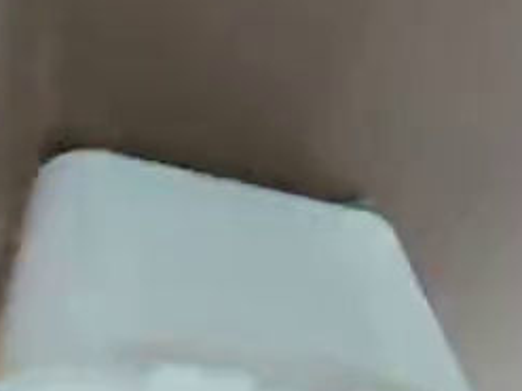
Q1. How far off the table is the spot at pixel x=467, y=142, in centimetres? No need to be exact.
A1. 0 cm.

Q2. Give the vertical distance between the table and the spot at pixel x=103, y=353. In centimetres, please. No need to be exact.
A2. 9 cm.

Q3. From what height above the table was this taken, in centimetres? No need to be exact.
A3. 23 cm.

